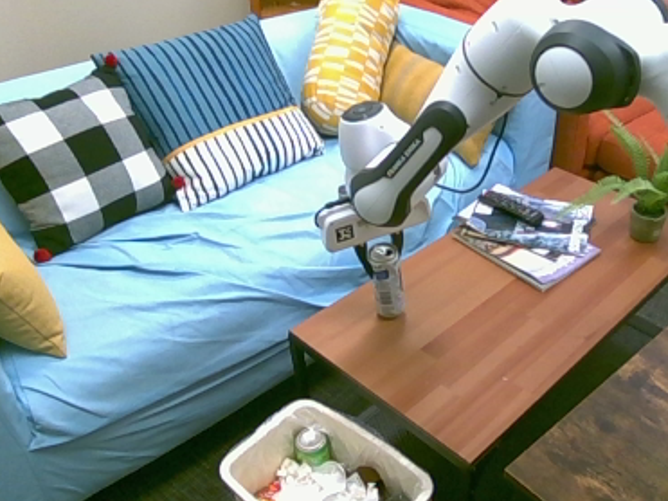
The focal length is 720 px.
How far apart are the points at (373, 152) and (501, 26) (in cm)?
33.2
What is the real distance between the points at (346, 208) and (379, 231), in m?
0.078
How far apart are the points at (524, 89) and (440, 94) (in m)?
0.110
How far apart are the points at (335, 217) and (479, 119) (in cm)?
36.3
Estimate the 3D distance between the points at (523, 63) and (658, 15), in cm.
16.1
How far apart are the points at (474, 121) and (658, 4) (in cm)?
25.9
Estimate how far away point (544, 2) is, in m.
0.838
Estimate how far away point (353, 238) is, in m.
1.243
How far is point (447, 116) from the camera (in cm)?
92.6
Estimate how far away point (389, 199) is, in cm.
102.8
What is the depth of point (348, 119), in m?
1.095
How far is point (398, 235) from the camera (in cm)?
129.3
